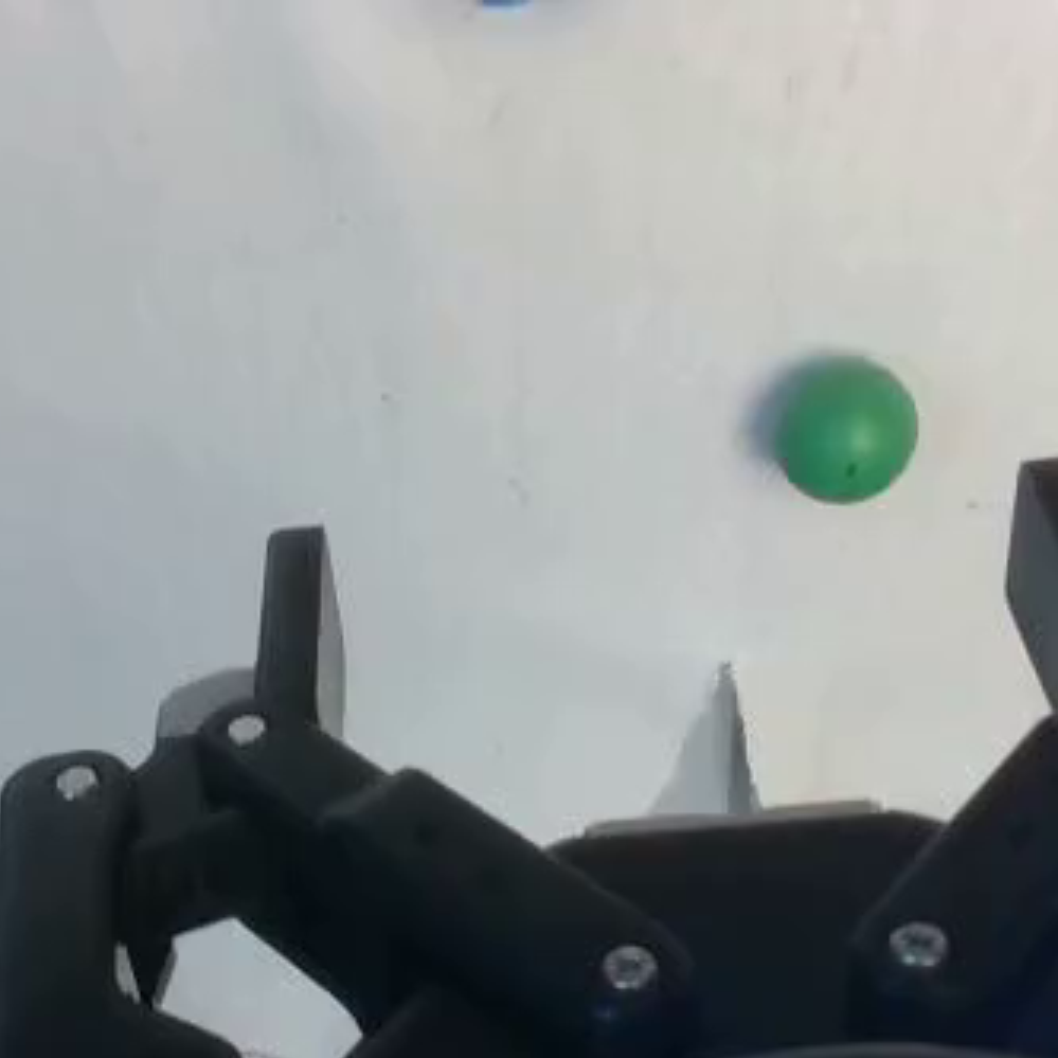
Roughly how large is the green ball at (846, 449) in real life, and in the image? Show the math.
Real size ≈ 4.2 cm
Endpoints: (846, 360), (846, 500)
Size in the image = 500 - 360 = 140 px
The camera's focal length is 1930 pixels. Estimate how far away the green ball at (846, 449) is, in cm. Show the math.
Distance = focal length * real size / size in the image = 1930 * 4.2 / 140 = 57.9 cm
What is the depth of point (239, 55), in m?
0.542
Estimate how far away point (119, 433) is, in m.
0.632
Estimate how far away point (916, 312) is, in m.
0.596
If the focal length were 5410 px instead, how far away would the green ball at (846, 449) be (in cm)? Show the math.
Distance = focal length * real size / size in the image = 5410 * 4.2 / 140 = 162.3 cm
